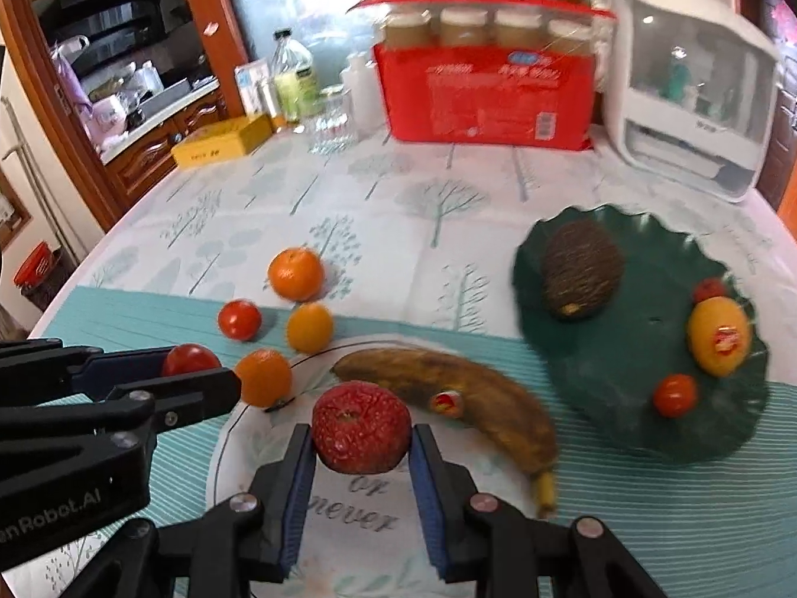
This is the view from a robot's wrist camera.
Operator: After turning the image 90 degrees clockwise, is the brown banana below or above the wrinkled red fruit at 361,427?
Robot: Below
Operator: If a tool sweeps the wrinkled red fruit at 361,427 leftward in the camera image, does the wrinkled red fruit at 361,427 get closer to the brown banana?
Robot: No
